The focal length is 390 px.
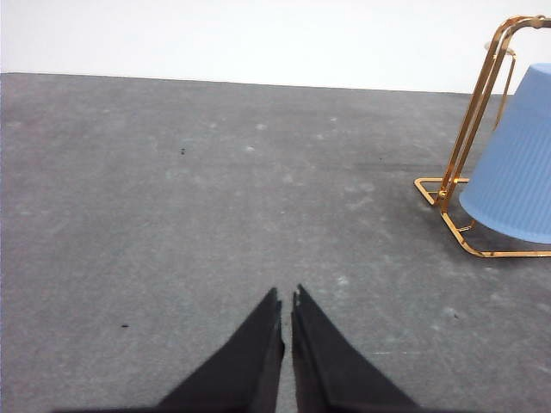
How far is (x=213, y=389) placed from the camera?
73mm

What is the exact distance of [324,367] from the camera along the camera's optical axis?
81mm

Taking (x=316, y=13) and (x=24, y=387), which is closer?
(x=24, y=387)

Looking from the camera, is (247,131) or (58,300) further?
(247,131)

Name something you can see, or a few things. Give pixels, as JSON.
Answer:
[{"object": "gold wire rack", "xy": [469, 129]}]

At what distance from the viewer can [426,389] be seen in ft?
0.735

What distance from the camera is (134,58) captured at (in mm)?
649

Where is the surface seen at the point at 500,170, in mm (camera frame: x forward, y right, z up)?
(281, 153, 25)

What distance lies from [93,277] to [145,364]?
87mm

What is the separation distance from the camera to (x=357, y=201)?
39.0cm

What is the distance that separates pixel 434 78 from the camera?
71.3 cm

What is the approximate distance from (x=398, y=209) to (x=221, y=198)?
17.2 centimetres

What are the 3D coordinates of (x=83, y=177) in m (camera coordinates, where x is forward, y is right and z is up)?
(0.387, -0.200, 0.028)

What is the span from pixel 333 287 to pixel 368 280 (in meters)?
0.029

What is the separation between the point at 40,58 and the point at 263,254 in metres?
0.571

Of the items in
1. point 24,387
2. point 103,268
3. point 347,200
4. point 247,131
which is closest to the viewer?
point 24,387

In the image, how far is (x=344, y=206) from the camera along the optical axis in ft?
1.249

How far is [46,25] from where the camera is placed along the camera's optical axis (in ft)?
2.001
